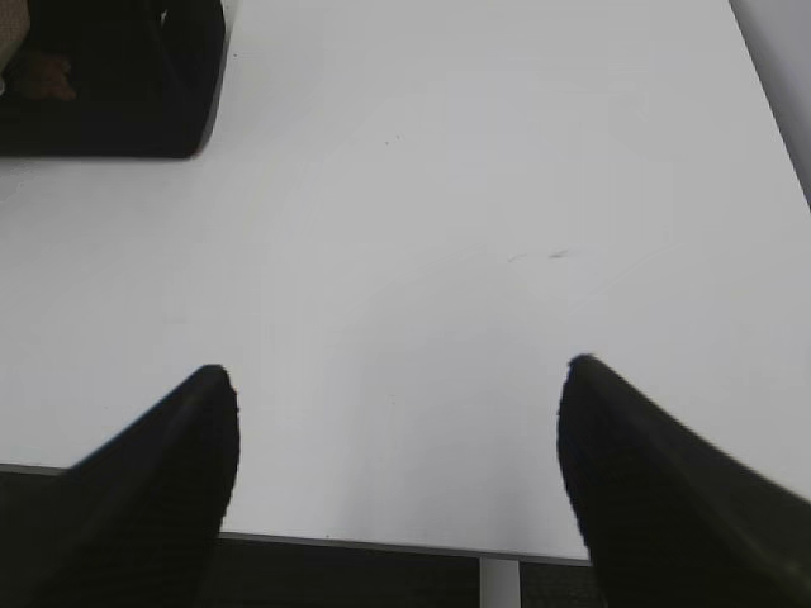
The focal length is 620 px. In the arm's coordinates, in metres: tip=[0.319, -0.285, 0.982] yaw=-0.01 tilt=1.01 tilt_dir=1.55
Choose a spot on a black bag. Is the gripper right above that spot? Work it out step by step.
Black bag: at (114, 77)
Going straight down, the gripper lands at: (388, 576)
Offset right in the picture ≈ -0.174 m
Offset up in the picture ≈ 0.282 m
Picture right, in the arm's axes = (cos(yaw), sin(yaw)) = (cos(-0.01), sin(-0.01)) = (1.000, -0.010)
Picture up, in the arm's axes = (-sin(yaw), cos(yaw)) = (0.010, 1.000)
Move = offset right · picture right + offset up · picture up = -0.174 · (1.000, -0.010) + 0.282 · (0.010, 1.000) = (-0.171, 0.284) m
Target = tip + move = (0.319, -0.285) + (-0.171, 0.284) = (0.148, -0.001) m
Length of the move = √((-0.171)² + 0.284²) = 0.332 m
Lined up (within 0.02 m)? 0.332 ≥ 0.02, so no
